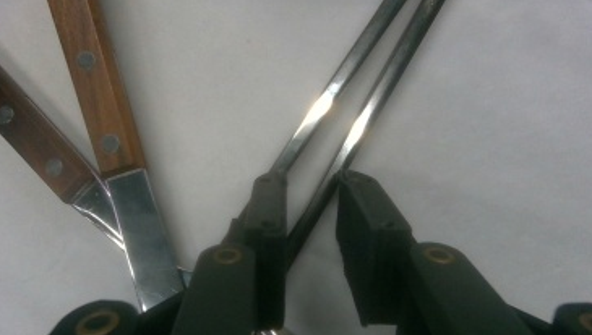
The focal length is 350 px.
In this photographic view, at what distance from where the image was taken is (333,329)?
4.25 inches

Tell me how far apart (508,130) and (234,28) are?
9.7cm

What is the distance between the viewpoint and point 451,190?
0.112 m

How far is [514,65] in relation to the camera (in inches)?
4.58

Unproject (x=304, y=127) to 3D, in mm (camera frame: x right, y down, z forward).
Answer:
(3, -13, 118)

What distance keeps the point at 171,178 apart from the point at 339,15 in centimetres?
8.1

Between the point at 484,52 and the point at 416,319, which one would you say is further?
the point at 484,52

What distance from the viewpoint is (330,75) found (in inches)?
4.74

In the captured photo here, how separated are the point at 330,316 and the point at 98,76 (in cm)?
10.8

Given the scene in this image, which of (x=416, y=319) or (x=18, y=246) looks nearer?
(x=416, y=319)

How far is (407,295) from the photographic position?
6.7 cm

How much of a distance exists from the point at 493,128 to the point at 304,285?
0.078 meters

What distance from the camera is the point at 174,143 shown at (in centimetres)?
12.0

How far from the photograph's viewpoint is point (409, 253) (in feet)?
0.227

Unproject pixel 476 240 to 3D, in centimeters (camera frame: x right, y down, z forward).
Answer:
(5.5, 2.2, 10.9)

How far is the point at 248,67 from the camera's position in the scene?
0.403 feet

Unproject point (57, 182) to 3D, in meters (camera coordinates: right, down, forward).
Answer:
(-0.077, 0.005, 0.110)

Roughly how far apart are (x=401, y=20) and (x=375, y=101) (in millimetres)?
30

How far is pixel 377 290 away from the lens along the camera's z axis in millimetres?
71

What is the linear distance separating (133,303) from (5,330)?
48 mm
